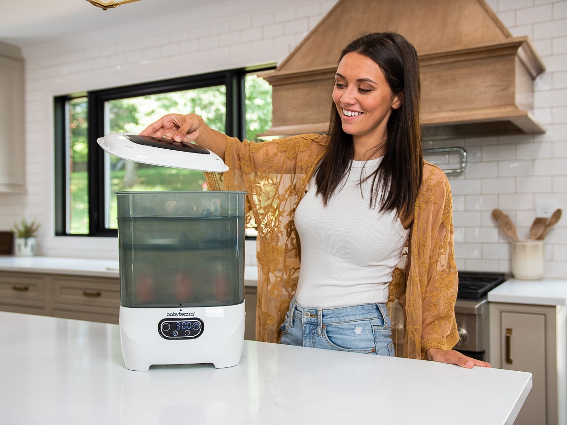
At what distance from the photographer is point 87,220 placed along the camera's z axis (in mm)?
3928

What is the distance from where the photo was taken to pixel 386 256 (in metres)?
1.32

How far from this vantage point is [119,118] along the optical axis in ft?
12.5

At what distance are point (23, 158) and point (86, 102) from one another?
65 cm

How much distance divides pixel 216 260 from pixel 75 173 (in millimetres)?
3325

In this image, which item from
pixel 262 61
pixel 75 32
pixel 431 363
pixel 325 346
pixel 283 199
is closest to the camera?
pixel 431 363

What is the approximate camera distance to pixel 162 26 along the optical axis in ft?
11.3

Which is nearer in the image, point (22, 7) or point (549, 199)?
point (549, 199)

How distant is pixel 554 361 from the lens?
6.25ft

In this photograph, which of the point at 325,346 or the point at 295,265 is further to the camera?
the point at 295,265

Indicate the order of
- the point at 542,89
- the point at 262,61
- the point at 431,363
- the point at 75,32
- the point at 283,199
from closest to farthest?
the point at 431,363 → the point at 283,199 → the point at 542,89 → the point at 262,61 → the point at 75,32

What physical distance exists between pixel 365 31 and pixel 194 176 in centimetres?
158

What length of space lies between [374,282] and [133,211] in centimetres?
62

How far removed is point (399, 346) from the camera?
160cm

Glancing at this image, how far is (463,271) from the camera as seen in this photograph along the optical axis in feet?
8.36

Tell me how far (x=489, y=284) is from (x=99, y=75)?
2928 millimetres

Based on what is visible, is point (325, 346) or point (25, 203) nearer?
point (325, 346)

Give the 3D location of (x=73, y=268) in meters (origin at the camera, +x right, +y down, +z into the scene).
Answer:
(-1.19, 0.32, 3.00)

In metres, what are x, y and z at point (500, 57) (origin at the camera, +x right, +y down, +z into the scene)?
(0.83, -0.59, 2.03)

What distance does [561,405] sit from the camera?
6.47 ft

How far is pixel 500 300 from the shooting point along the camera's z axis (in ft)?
6.48

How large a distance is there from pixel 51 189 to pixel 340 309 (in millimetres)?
3244

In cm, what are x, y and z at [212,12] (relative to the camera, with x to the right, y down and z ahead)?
(-43, -121, 323)
